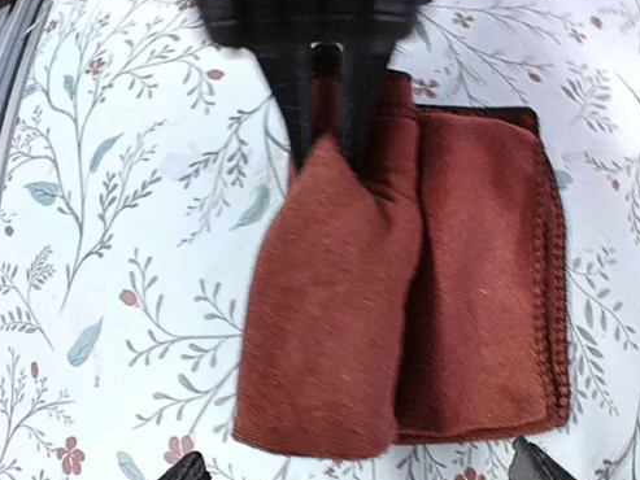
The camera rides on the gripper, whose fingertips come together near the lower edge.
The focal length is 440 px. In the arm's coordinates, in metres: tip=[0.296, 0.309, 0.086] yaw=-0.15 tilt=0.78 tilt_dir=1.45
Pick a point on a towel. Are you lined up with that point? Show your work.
Towel: pixel (392, 331)
Going straight down, the gripper lands at: (363, 460)
Offset right in the picture ≈ 0.009 m
Offset up in the picture ≈ 0.039 m
Picture right, in the arm's axes = (cos(yaw), sin(yaw)) = (cos(-0.15), sin(-0.15)) = (0.989, -0.149)
Picture up, in the arm's axes = (-sin(yaw), cos(yaw)) = (0.149, 0.989)
Move = offset right × picture right + offset up × picture up = 0.009 × (0.989, -0.149) + 0.039 × (0.149, 0.989) = (0.015, 0.037) m
Goal = tip + move = (0.296, 0.309) + (0.015, 0.037) = (0.311, 0.346) m
Distance to move = √(0.015² + 0.037²) = 0.040 m
Lined up (within 0.02 m)? 0.040 ≥ 0.02, so no
